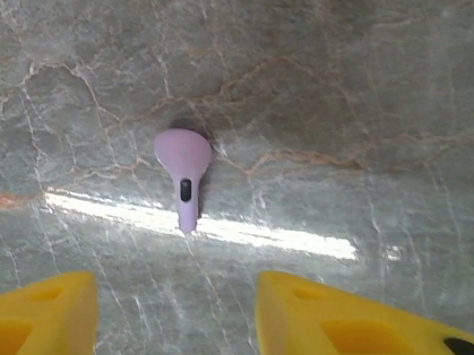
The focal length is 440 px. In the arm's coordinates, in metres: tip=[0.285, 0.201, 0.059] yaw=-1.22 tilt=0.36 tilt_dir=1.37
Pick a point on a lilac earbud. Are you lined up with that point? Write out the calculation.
Lilac earbud: at (183, 150)
Going straight down, the gripper lands at: (219, 204)
Error right in the image ≈ -0.008 m
Error up in the image ≈ 0.019 m
Image right, in the arm's axes = (cos(yaw), sin(yaw)) = (cos(-1.22), sin(-1.22)) = (0.344, -0.939)
Image up, in the arm's axes = (-sin(yaw), cos(yaw)) = (0.939, 0.344)
Move = error right × image right + error up × image up = -0.008 × (0.344, -0.939) + 0.019 × (0.939, 0.344) = (0.015, 0.014) m
Target = tip + move = (0.285, 0.201) + (0.015, 0.014) = (0.300, 0.215) m
Distance to move = √(0.015² + 0.014²) = 0.021 m
Lined up (within 0.02 m)? 0.021 ≥ 0.02, so no
